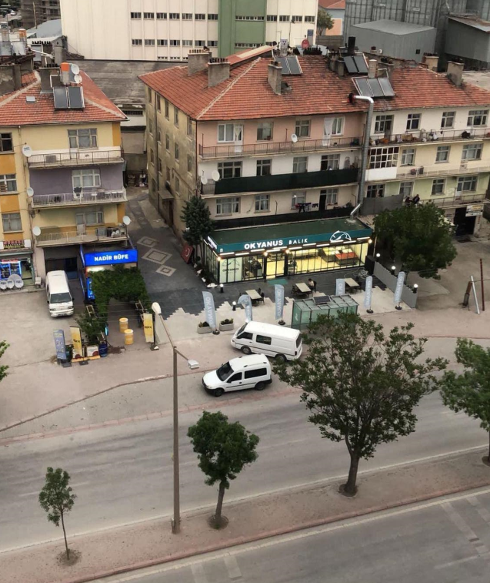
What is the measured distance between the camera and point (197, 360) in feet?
130

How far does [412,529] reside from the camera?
2801 cm

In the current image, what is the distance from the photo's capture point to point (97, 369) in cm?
3834

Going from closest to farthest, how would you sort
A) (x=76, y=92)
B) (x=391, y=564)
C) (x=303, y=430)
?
(x=391, y=564), (x=303, y=430), (x=76, y=92)

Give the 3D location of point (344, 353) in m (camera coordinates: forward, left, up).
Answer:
(27.64, -4.05, -2.54)

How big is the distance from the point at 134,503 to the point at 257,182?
2584 cm

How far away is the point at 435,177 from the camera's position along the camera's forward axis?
5285 cm

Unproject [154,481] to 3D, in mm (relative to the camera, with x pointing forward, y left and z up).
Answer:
(30284, 4055, -8489)

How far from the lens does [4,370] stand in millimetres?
34027

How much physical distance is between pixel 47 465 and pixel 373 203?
31.5 meters

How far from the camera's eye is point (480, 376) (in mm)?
28883

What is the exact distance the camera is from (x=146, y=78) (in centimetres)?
5658

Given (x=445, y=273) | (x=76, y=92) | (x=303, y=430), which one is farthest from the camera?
(x=445, y=273)

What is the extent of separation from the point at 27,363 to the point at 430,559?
23877 mm

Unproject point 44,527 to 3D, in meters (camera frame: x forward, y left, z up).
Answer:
(27.38, 8.11, -9.54)

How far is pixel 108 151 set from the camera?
4440 centimetres

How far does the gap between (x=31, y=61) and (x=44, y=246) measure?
1382 cm

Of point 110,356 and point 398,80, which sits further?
point 398,80

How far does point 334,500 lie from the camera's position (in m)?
29.3

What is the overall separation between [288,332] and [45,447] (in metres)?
15.1

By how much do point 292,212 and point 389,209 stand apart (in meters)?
7.79

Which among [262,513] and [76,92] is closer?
[262,513]

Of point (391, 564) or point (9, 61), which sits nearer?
point (391, 564)
